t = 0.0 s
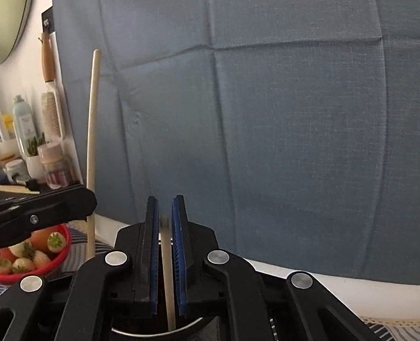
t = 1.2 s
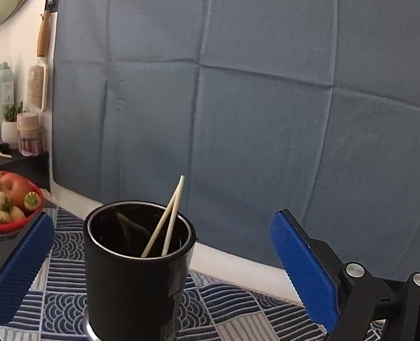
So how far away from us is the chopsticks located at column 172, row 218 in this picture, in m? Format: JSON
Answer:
{"value_m": 0.277}
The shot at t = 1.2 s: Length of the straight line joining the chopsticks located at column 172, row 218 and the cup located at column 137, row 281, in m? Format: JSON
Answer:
{"value_m": 0.084}
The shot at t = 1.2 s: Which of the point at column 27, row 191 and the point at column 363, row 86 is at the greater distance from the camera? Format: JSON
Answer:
{"value": "point at column 27, row 191"}
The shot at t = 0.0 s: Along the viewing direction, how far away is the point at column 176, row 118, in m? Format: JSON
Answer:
{"value_m": 0.380}
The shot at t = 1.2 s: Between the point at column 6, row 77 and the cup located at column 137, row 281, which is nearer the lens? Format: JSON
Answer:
{"value": "cup located at column 137, row 281"}
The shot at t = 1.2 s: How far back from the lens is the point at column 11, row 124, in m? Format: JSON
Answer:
{"value_m": 0.539}
